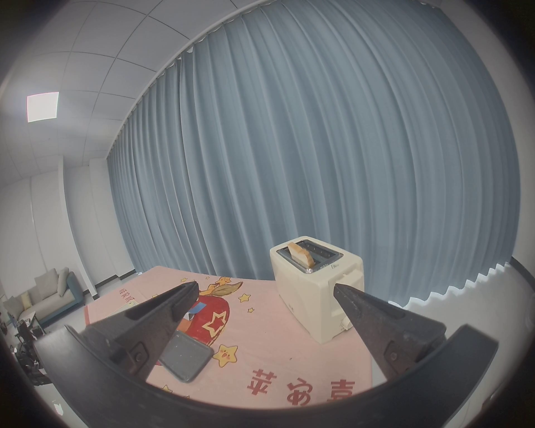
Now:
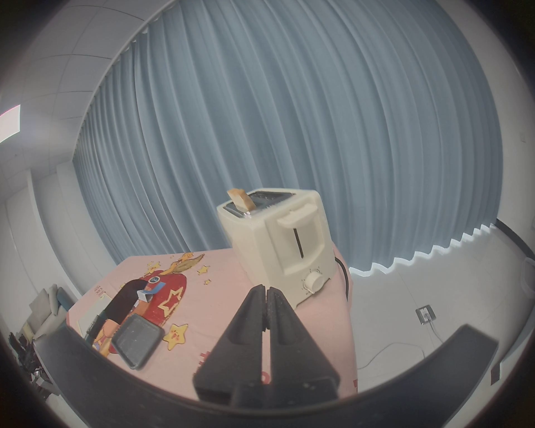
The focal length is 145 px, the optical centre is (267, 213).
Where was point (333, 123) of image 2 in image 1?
[366, 167]
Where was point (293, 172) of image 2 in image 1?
[325, 212]
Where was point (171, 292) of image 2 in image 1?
[214, 314]
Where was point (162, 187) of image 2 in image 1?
[197, 205]
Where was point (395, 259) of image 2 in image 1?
[411, 299]
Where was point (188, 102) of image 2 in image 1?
[232, 131]
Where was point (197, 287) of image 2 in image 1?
[241, 314]
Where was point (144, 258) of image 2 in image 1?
[175, 272]
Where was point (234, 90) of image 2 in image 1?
[276, 128]
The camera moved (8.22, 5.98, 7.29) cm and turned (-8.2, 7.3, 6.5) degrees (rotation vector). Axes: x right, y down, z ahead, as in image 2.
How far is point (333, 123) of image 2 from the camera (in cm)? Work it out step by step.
Same point in image 1: (366, 167)
Lens distortion: too large to triangulate
Estimated depth ≈ 65.8 cm
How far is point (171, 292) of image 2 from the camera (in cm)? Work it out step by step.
Same point in image 1: (214, 314)
Lens distortion: too large to triangulate
Estimated depth ≈ 31.6 cm
